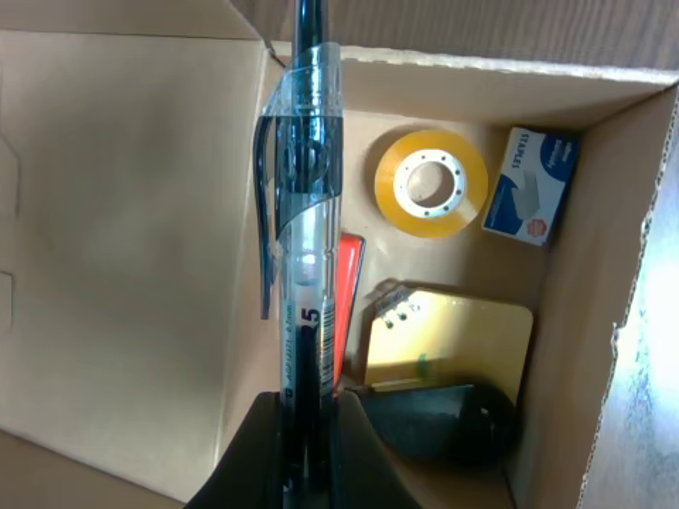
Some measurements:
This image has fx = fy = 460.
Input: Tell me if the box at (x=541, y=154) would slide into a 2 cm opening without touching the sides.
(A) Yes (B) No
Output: B
